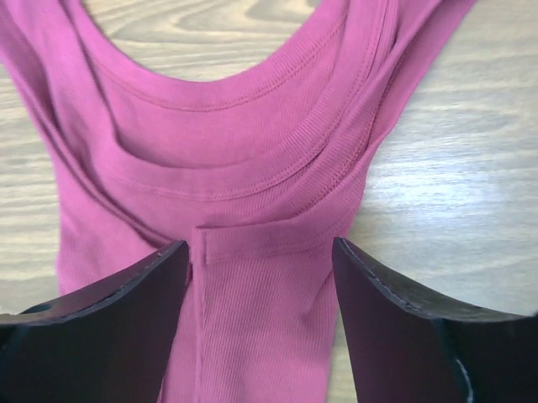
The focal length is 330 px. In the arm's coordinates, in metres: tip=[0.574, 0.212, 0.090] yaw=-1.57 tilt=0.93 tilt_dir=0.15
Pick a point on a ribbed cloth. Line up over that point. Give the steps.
Ribbed cloth: at (244, 165)
Spot straight below the gripper: (276, 239)
Gap right in the picture ~ -0.019 m
Gap up in the picture ~ 0.043 m
Picture right, in the arm's axes = (cos(yaw), sin(yaw)) = (cos(-1.57), sin(-1.57)) = (0.001, -1.000)
Picture up, in the arm's axes = (-sin(yaw), cos(yaw)) = (1.000, 0.001)
Move = gap right * picture right + gap up * picture up = -0.019 * (0.001, -1.000) + 0.043 * (1.000, 0.001) = (0.043, 0.019) m
Target = tip + move = (0.574, 0.212) + (0.043, 0.019) = (0.617, 0.231) m
Length of the move = sqrt(0.043**2 + 0.019**2) = 0.047 m
Lined up to begin with (within 0.02 m)? 0.047 >= 0.02, so no
